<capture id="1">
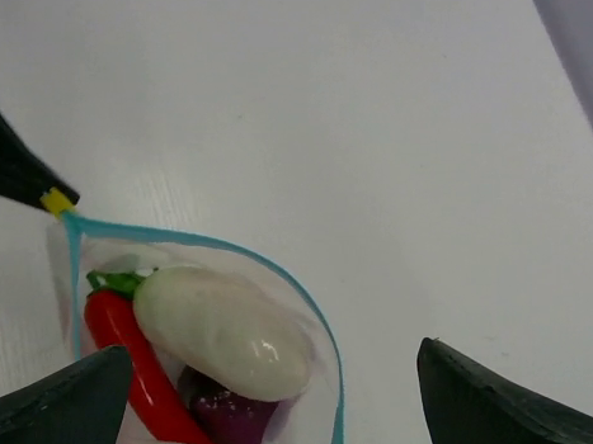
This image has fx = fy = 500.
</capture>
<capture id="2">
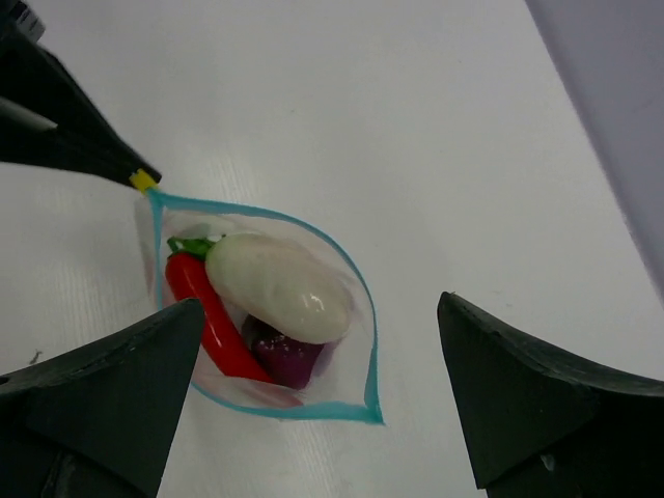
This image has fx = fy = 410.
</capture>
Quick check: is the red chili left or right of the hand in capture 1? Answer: left
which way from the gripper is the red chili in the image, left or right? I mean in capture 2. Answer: left
